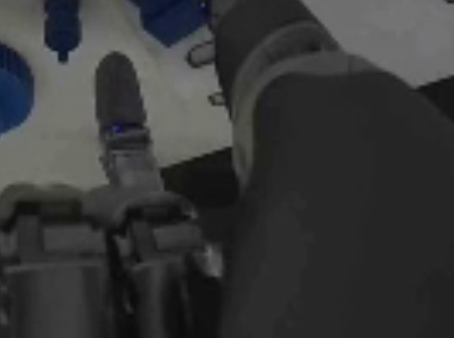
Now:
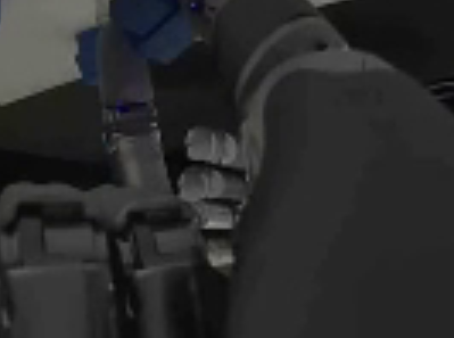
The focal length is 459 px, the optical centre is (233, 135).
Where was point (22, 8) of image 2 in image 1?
[53, 101]
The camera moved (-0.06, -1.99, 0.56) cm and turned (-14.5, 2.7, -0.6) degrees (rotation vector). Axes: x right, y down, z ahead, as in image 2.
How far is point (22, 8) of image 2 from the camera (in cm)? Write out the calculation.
Same point in image 1: (53, 101)
Lens distortion: too large to triangulate
Depth ≈ 20.9 cm
